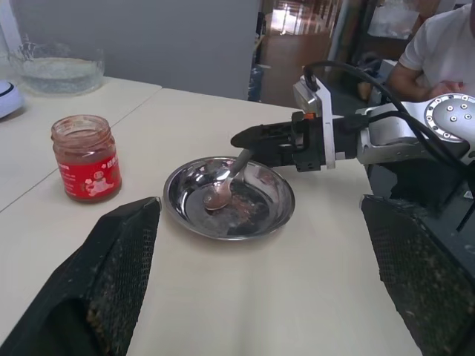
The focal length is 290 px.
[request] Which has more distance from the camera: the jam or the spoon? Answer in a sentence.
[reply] Between the spoon and the jam, the one lying at greater depth is the spoon.
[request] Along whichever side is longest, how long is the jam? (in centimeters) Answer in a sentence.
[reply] The overall length of the jam works out to 8.9 centimetres.
